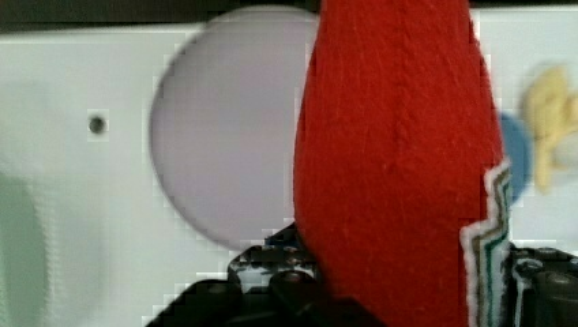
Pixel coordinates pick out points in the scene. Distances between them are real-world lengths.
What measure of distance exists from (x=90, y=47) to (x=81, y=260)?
224 mm

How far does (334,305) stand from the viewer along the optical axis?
0.087 metres

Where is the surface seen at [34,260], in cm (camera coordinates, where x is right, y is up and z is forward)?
(-27.4, -10.6, 44.1)

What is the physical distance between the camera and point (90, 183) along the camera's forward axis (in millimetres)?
440

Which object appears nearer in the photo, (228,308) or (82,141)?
(228,308)

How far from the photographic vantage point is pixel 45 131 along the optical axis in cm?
43.9

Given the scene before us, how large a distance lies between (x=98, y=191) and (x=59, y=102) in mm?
101

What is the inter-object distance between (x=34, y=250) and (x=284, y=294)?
44.0 cm

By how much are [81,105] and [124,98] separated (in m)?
0.046

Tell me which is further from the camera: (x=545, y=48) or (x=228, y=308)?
(x=545, y=48)

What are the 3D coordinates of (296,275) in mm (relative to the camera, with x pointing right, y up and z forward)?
(0, -30, 109)

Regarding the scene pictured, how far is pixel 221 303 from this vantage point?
9.6 centimetres

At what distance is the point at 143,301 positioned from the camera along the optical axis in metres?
0.443

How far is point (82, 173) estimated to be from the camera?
44.0cm

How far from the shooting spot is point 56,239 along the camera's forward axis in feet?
1.448

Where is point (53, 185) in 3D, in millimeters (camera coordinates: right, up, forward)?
(-253, -28, 440)

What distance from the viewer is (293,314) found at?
0.093 meters

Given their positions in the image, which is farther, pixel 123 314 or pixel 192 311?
pixel 123 314

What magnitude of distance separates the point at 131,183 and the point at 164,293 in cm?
12.1

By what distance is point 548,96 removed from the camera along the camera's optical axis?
431 mm

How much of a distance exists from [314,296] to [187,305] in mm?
29
